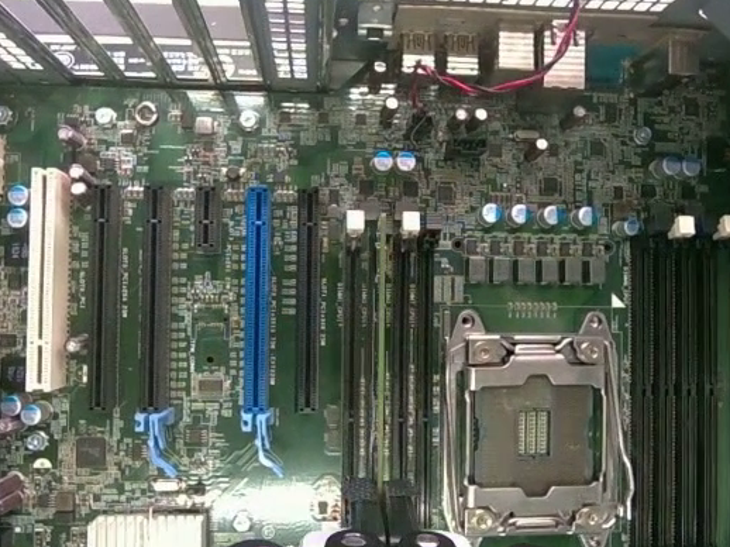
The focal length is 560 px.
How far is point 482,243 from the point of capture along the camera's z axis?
0.24 metres

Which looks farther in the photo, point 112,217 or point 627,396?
point 627,396

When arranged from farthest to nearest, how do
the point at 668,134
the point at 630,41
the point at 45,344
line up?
1. the point at 668,134
2. the point at 630,41
3. the point at 45,344

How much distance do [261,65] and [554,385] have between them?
0.580ft

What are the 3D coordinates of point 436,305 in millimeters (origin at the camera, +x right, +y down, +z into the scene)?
(30, 14, 238)

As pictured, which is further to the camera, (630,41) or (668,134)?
(668,134)

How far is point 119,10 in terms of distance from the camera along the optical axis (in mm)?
173

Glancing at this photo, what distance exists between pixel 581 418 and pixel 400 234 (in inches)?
4.37

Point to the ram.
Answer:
[382,367]

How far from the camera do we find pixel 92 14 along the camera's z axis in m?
0.18

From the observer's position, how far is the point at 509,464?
0.23 meters

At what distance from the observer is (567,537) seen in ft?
0.78

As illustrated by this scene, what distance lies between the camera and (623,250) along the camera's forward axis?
0.810 ft

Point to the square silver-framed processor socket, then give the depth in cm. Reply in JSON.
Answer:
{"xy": [537, 432], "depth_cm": 23.6}

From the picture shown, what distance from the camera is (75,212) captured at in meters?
0.23

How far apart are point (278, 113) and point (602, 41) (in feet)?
0.45

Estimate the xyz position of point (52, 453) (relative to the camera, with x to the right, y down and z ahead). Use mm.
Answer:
(-128, 74, 220)

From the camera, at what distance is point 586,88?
9.78 inches
